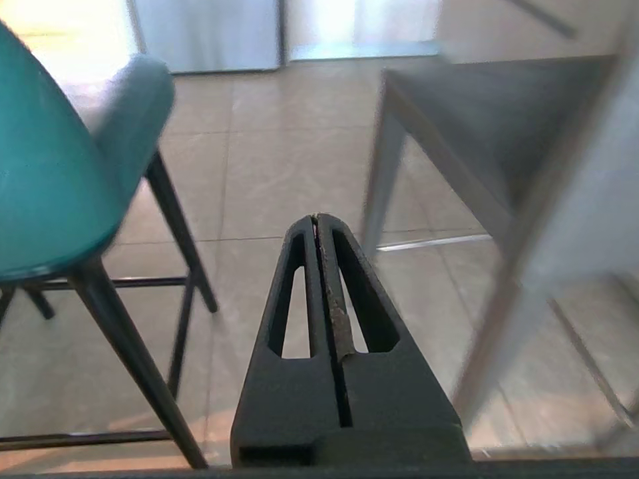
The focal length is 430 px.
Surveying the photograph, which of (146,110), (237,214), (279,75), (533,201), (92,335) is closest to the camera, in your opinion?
(533,201)

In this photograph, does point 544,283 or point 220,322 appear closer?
point 544,283

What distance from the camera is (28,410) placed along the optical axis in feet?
2.666

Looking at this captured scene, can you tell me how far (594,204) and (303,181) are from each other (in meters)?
1.112

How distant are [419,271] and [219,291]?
0.522 m

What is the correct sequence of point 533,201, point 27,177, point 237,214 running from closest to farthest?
point 27,177 → point 533,201 → point 237,214

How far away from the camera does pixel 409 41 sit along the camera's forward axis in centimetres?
209.4

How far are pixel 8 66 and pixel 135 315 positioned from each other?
838mm

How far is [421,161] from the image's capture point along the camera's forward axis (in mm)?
1519

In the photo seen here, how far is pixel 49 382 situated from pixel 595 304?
1.273 meters

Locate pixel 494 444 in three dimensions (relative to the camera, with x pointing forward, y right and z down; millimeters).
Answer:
(828, 330, 388)

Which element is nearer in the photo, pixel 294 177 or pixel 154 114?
pixel 154 114

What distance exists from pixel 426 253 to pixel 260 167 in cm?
63.2

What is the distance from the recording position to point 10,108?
0.269 meters

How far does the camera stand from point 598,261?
1.302ft

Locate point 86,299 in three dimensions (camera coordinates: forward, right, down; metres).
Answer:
(0.467, -0.268, 0.069)

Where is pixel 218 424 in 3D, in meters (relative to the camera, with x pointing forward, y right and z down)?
(0.823, -0.199, 0.365)

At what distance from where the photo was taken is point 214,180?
4.607 ft

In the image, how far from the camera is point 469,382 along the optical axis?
0.546m

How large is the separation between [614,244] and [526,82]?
33.7 cm

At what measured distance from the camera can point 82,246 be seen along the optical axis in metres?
0.392

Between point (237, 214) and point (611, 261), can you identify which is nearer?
point (611, 261)

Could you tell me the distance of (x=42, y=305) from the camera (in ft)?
3.031
